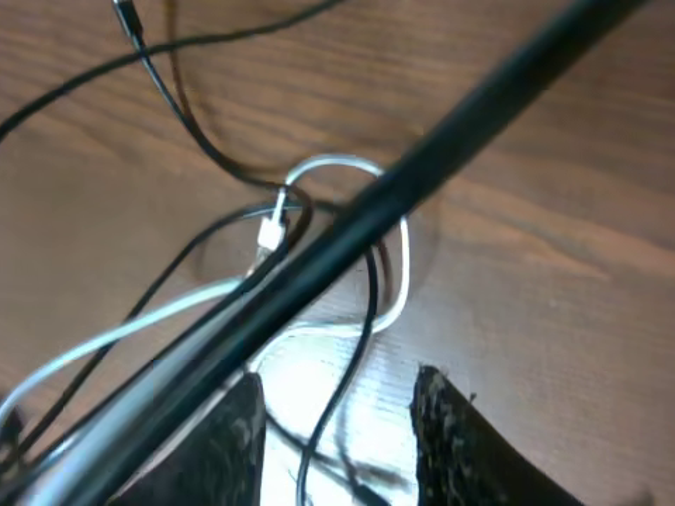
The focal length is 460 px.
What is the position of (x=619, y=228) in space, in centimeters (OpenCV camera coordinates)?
(13.6, -1.2, 22.1)

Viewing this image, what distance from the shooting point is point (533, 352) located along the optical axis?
23.4 centimetres

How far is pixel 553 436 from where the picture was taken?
233 millimetres

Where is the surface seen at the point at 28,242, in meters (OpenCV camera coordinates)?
(-0.213, -0.007, 0.309)

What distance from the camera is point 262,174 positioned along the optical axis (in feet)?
0.867

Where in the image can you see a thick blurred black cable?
[447,120]

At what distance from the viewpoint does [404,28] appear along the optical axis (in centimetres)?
24.1

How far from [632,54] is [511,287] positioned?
0.408 ft

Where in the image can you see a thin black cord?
(357, 353)

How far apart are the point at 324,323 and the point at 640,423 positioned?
16.5cm

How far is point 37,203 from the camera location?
30.5cm

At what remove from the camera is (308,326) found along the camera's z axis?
263 millimetres

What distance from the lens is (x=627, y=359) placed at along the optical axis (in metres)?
0.223

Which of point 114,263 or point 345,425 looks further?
point 114,263

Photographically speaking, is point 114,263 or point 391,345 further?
point 114,263

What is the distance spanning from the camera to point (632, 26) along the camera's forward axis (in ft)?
0.707

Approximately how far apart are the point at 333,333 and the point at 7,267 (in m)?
0.240

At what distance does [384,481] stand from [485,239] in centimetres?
14.6

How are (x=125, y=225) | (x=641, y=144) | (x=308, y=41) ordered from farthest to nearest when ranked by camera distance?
(x=125, y=225)
(x=308, y=41)
(x=641, y=144)
